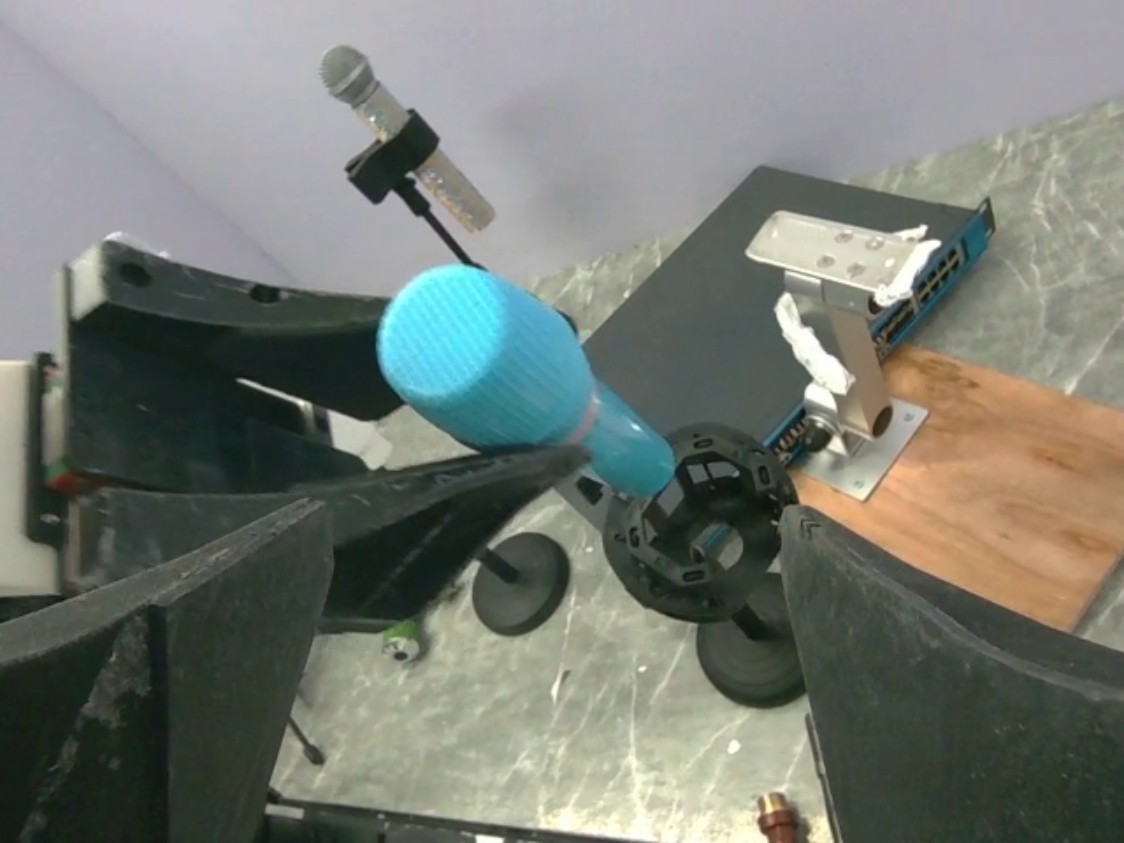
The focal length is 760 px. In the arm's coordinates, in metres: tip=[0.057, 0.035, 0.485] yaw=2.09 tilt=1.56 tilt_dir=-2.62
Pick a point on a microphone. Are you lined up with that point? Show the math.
Microphone: at (497, 369)
Going straight down, the gripper lands: below the picture
Error right in the picture ~ -0.015 m
Error up in the picture ~ 0.043 m
Picture right, in the arm's axes = (cos(yaw), sin(yaw)) = (cos(2.09), sin(2.09)) = (-0.496, 0.868)
Picture up, in the arm's axes = (-sin(yaw), cos(yaw)) = (-0.868, -0.496)
Move = error right * picture right + error up * picture up = -0.015 * (-0.496, 0.868) + 0.043 * (-0.868, -0.496) = (-0.030, -0.034) m
New position = tip + move = (0.057, 0.035) + (-0.030, -0.034) = (0.027, 0.001) m
Distance to move = sqrt((-0.030)**2 + (-0.034)**2) = 0.045 m
Lined up (within 0.02 m)? 0.045 >= 0.02, so no
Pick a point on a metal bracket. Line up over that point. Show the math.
Metal bracket: at (842, 332)
Going straight down, the gripper lands: below the picture
Error right in the picture ~ 0.037 m
Error up in the picture ~ 0.284 m
Picture right, in the arm's axes = (cos(yaw), sin(yaw)) = (cos(2.09), sin(2.09)) = (-0.496, 0.868)
Picture up, in the arm's axes = (-sin(yaw), cos(yaw)) = (-0.868, -0.496)
Move = error right * picture right + error up * picture up = 0.037 * (-0.496, 0.868) + 0.284 * (-0.868, -0.496) = (-0.265, -0.109) m
New position = tip + move = (0.057, 0.035) + (-0.265, -0.109) = (-0.208, -0.074) m
Distance to move = sqrt((-0.265)**2 + (-0.109)**2) = 0.287 m
Lined up before moving (within 0.02 m)? 0.287 >= 0.02, so no
